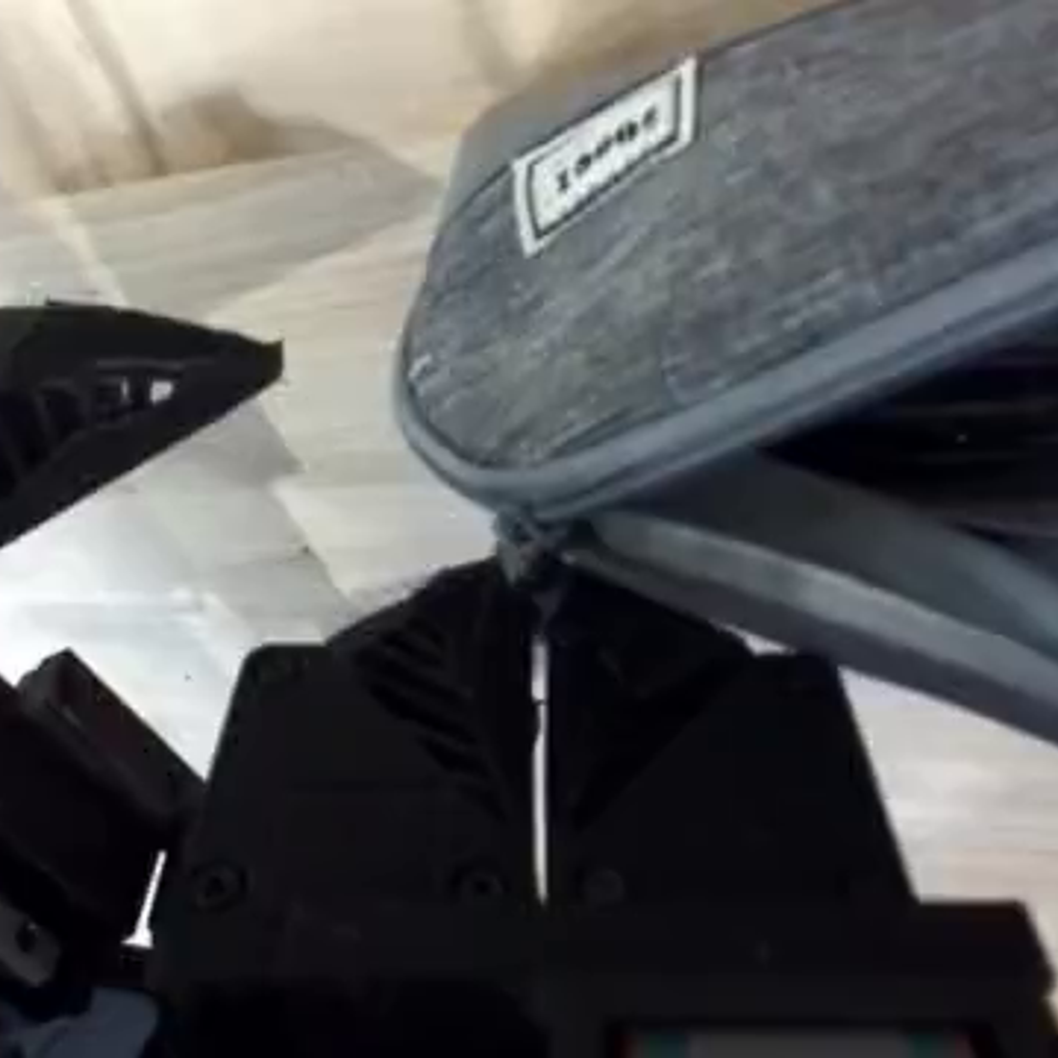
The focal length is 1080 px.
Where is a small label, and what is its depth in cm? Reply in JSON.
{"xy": [642, 130], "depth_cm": 17.3}
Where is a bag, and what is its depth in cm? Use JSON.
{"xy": [889, 362], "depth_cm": 12.8}
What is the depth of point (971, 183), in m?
0.126
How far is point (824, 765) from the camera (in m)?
0.129
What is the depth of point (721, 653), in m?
0.152
